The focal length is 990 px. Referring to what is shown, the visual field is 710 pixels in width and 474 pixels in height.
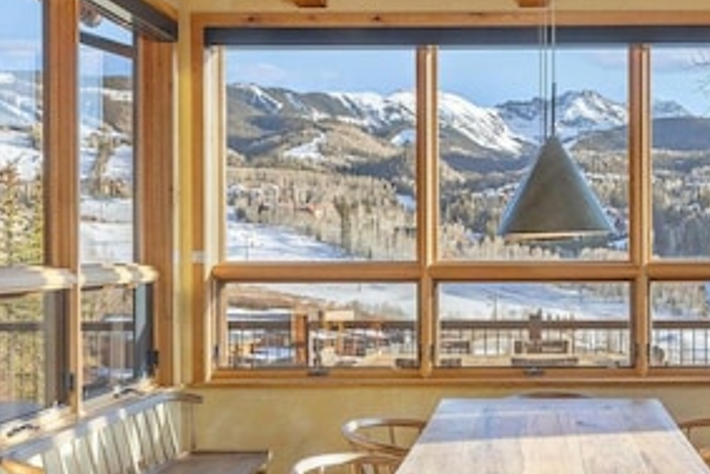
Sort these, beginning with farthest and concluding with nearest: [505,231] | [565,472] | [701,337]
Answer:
[701,337] → [505,231] → [565,472]

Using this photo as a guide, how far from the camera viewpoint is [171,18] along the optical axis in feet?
17.5

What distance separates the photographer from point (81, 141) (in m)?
4.40

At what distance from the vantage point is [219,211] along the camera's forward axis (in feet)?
18.2

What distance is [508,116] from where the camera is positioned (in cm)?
536

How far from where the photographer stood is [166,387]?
17.1 feet

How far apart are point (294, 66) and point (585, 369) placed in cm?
226

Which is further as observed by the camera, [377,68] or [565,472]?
[377,68]

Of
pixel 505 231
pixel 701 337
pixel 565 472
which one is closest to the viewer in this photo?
pixel 565 472

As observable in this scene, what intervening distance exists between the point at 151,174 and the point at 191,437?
1.39 m

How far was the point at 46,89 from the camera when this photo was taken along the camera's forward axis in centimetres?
417

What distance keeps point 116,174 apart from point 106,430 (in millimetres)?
1201

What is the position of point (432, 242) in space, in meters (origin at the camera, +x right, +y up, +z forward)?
(0.42, -0.03, 5.35)

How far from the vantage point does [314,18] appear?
539 cm

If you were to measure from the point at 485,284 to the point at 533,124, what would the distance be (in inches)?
35.6

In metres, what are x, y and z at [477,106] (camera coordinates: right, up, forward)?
(0.67, 0.70, 5.39)

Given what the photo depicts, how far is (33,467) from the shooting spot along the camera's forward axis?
11.2ft

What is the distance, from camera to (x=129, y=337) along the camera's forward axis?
16.3 ft

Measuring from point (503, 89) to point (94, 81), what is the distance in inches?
81.6

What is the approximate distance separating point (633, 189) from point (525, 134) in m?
0.65

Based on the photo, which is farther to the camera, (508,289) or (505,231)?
(508,289)

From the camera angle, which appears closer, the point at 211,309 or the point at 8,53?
the point at 8,53

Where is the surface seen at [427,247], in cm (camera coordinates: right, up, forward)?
(40, -5, 532)
